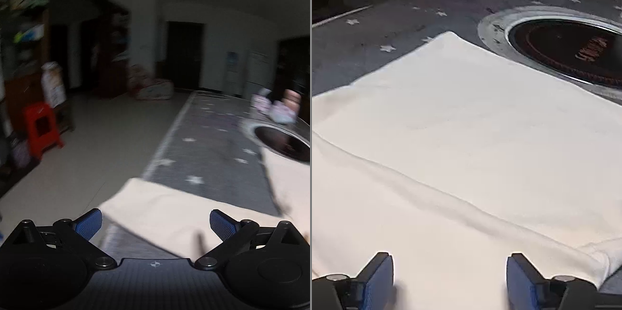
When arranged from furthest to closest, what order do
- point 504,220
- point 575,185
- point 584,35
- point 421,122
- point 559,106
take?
point 584,35, point 559,106, point 421,122, point 575,185, point 504,220

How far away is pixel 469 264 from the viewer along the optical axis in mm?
193

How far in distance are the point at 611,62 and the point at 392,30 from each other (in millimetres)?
291

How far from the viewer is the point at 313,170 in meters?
0.23

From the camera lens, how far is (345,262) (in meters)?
0.18

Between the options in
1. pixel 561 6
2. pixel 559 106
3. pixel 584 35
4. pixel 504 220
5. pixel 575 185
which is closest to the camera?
pixel 504 220

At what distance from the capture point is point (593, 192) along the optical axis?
0.24 meters

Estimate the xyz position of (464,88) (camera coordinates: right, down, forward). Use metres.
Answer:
(-0.002, -0.061, 0.340)

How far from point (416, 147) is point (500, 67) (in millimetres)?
154

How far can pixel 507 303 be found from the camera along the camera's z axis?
0.575 ft

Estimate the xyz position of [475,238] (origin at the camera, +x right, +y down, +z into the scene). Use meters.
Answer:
(0.005, 0.047, 0.207)

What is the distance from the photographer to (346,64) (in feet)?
1.26

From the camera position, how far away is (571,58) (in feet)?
1.47

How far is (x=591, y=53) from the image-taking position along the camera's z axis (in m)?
0.47

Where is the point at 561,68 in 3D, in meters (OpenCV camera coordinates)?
(0.109, -0.099, 0.416)

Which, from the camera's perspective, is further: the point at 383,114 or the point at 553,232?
the point at 383,114

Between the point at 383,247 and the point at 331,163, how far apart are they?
3.03 inches

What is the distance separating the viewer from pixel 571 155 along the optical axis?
27.4 cm

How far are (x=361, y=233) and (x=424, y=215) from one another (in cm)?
3.9

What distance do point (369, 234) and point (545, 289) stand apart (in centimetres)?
12.8

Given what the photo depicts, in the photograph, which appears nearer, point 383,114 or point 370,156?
point 370,156

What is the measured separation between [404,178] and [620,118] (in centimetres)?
20.4

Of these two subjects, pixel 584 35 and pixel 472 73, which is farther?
pixel 584 35
